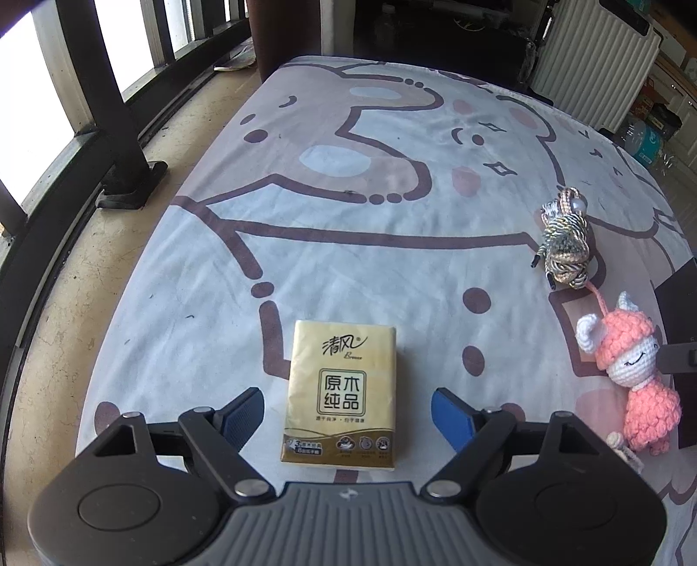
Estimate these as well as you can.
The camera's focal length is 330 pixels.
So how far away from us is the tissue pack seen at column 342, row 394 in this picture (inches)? 6.0 inches.
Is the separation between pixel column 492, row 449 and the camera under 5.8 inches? Yes.
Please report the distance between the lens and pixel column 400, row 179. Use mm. 257 millimetres.
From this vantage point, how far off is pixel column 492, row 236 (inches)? 9.3 inches.
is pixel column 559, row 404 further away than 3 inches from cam Yes.
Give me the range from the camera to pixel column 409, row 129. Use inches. 11.7 inches.
